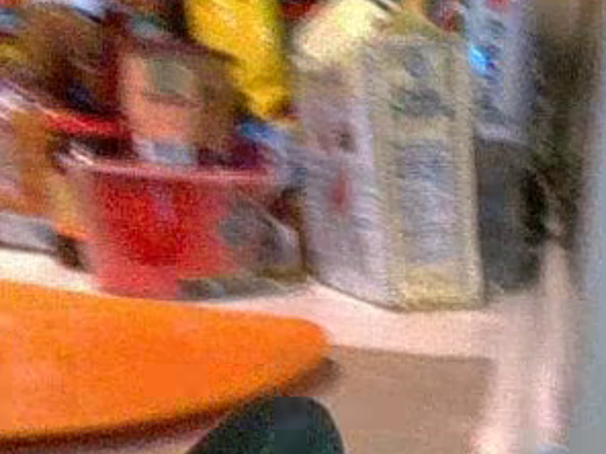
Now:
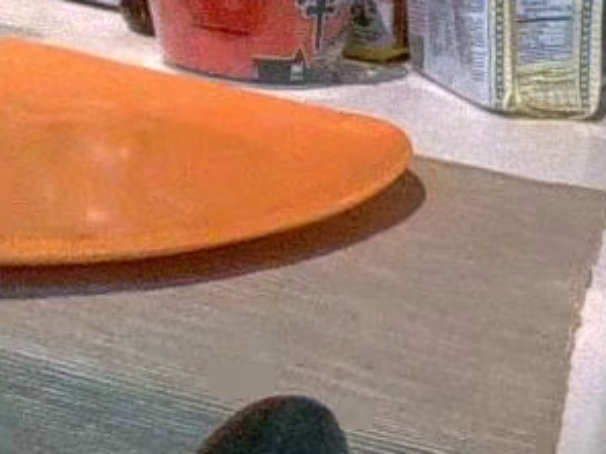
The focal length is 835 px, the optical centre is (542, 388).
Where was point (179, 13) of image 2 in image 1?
[111, 249]
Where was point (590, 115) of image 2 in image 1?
[473, 304]
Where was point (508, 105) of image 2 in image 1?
[403, 301]
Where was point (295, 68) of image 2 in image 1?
[216, 285]
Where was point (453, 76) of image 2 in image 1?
[354, 283]
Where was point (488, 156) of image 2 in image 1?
[389, 342]
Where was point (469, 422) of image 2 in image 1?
out of view
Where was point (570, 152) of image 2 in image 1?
[458, 333]
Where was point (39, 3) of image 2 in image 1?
out of view
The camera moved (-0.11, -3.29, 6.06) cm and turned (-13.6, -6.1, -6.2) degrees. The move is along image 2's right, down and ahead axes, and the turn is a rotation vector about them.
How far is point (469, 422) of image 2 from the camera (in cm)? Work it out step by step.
Same point in image 1: out of view, so can't triangulate
Estimated depth ~ 20.2 cm
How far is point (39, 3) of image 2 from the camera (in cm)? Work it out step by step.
Same point in image 1: out of view, so can't triangulate
Estimated depth ~ 58.9 cm
